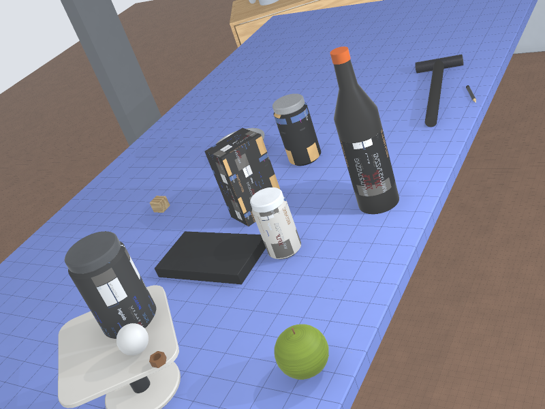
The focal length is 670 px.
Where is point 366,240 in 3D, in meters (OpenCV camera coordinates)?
(0.160, 0.062, 1.153)

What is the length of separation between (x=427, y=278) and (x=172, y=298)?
1289 mm

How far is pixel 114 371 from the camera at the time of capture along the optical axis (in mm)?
905

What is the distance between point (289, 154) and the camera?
142.7 centimetres

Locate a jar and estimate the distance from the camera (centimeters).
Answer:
[275,223], 113.3 centimeters

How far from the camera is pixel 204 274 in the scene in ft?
3.886

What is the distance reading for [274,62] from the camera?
2003 mm

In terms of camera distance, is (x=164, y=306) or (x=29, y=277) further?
(x=29, y=277)

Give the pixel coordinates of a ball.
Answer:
(132,339)

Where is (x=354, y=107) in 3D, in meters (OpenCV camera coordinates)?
(0.135, -0.160, 1.107)

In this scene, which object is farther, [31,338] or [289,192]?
[289,192]

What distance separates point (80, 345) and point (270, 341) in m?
0.279

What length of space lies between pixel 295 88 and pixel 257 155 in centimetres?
57.4

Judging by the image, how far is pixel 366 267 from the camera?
1094 millimetres

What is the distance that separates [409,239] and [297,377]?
0.335 m

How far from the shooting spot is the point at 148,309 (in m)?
0.957

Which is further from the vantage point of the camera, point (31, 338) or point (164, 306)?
point (31, 338)

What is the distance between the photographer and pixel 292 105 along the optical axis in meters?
1.361

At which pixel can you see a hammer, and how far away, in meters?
(436, 82), 1.512 meters

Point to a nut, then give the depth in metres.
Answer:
(157, 359), 0.897 metres

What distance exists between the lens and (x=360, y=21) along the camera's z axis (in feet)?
6.799
